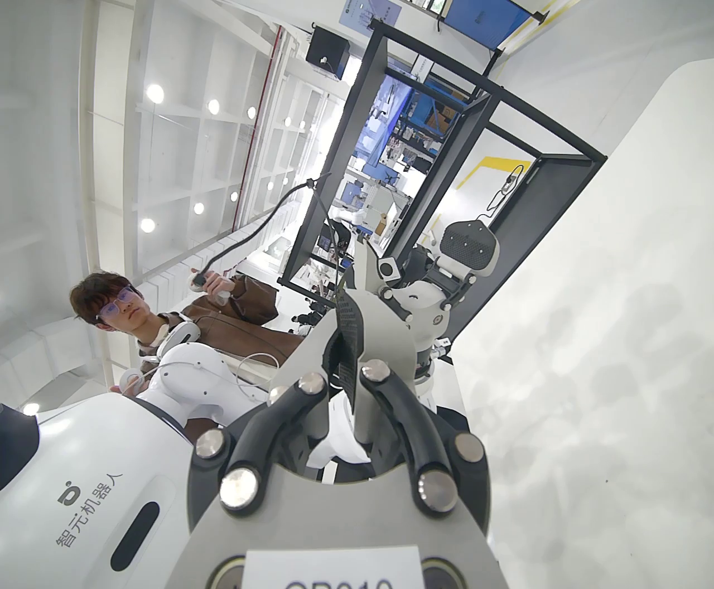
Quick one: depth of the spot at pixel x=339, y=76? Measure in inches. 118.6 inches
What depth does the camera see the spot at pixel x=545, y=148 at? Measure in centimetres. 130.7 centimetres
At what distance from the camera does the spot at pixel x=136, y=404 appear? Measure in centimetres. 36.7 centimetres
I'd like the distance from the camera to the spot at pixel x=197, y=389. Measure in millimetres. 445 millimetres
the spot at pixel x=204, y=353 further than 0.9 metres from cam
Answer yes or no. no
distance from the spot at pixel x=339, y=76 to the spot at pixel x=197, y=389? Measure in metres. 3.631 metres
